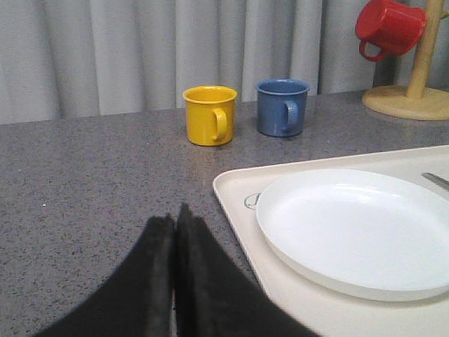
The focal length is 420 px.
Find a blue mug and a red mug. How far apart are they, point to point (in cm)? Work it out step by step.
Blue mug: pixel (281, 97), depth: about 58.1 cm
Red mug: pixel (388, 23), depth: about 61.5 cm
Offset across the image: about 19.5 cm
Depth offset = 61.5 - 58.1 = 3.4 cm
Straight-line distance = sqrt(offset across the image^2 + depth offset^2) = sqrt(19.5^2 + 3.4^2) = 19.8 cm
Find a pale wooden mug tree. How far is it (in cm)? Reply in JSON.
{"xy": [415, 101], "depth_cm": 69.4}
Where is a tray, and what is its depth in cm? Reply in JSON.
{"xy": [410, 333], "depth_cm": 28.9}
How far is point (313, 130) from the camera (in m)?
0.629
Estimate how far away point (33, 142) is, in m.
0.634
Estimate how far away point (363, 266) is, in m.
0.351
